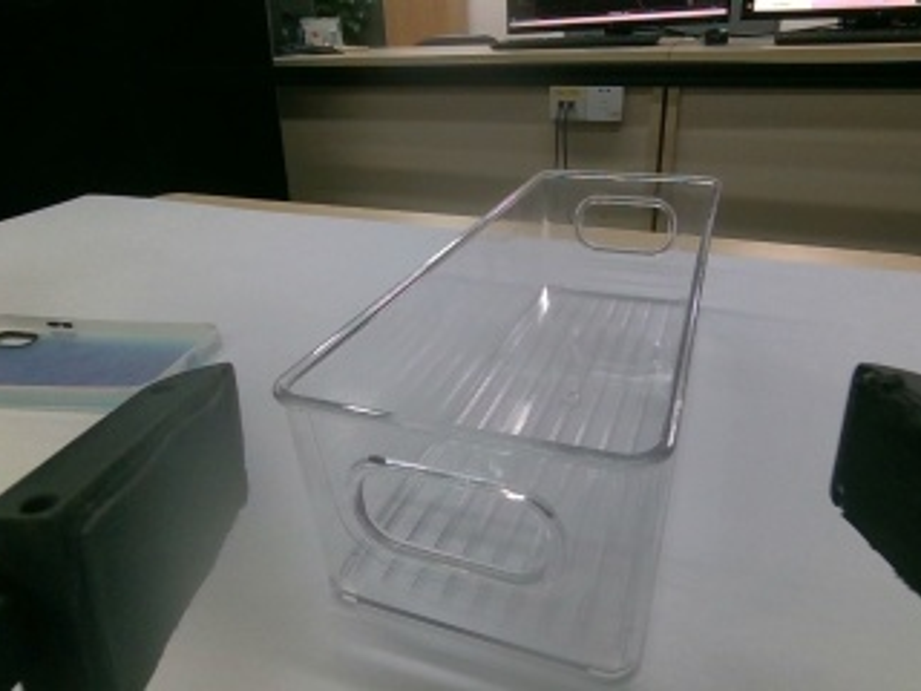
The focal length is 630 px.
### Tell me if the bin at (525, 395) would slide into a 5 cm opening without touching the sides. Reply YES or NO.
NO

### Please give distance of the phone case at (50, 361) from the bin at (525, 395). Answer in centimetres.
25.9 cm

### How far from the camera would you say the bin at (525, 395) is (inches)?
11.3 in

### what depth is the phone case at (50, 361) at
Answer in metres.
0.337 m

